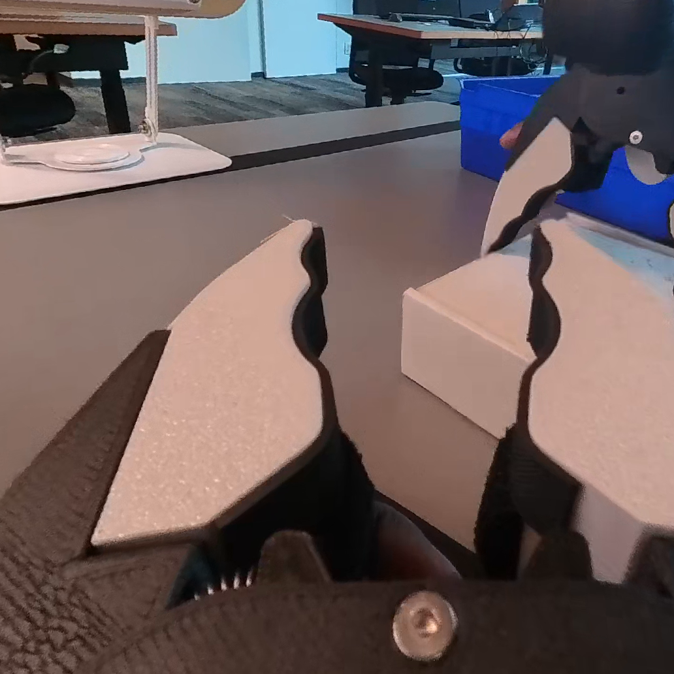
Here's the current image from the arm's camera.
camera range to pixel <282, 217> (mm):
458
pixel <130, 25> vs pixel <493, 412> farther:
pixel <130, 25>
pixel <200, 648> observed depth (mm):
55
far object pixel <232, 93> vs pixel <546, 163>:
pixel <232, 93>
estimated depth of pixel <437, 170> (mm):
584
